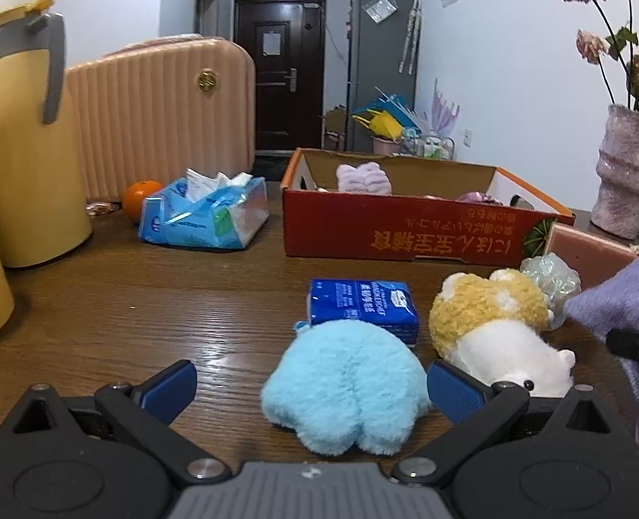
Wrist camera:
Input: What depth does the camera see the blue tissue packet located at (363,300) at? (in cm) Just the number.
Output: 25.2
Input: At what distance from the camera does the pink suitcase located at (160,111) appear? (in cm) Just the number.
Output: 42.5
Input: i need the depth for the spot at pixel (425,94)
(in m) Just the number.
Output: 2.434
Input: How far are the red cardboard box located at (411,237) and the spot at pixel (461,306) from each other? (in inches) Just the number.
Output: 6.0
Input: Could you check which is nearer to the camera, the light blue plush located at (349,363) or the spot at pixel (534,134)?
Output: light blue plush located at (349,363)
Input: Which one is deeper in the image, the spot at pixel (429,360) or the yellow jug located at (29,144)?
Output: yellow jug located at (29,144)
